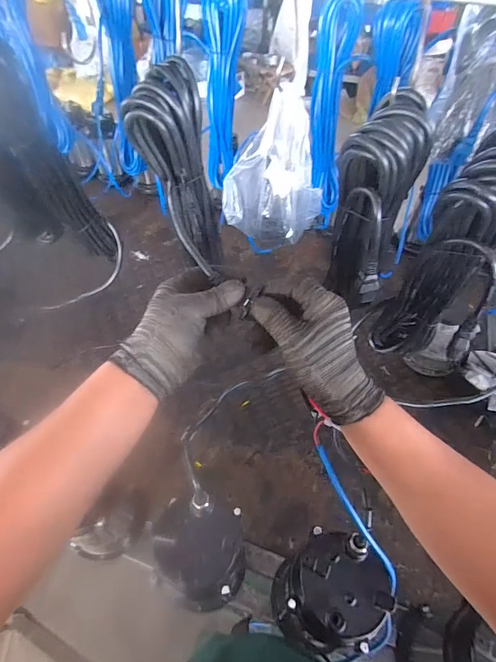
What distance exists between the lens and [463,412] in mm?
885

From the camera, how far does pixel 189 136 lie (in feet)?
1.306

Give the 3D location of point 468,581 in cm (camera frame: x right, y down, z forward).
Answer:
(19.2, 21.8, 32.9)

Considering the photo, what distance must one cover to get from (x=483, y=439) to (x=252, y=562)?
579 millimetres

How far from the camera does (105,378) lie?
350 mm

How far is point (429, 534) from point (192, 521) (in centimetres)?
28.9

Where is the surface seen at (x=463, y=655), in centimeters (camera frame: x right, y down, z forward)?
(25.0, 37.6, 44.0)

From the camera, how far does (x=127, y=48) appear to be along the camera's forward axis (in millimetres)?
742

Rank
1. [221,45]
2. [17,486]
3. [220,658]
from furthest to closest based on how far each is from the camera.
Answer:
[221,45], [220,658], [17,486]

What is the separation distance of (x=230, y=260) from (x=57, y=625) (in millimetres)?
1373

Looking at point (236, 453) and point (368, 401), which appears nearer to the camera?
point (368, 401)

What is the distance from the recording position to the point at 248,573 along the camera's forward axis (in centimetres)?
68.1

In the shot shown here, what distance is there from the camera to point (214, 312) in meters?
0.381

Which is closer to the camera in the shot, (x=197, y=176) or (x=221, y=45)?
(x=197, y=176)

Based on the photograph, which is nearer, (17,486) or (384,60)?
(17,486)

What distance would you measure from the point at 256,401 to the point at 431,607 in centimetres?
48.5

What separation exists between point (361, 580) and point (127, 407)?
1.236 ft

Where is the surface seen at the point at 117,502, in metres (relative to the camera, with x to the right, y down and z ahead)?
(-0.249, 0.327, 0.723)

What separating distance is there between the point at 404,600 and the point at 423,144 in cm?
72.8

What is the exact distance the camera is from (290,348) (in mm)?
357

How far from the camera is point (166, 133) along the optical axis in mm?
380

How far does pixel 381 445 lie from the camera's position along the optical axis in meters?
0.352

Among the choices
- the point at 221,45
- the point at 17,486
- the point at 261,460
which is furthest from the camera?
the point at 261,460
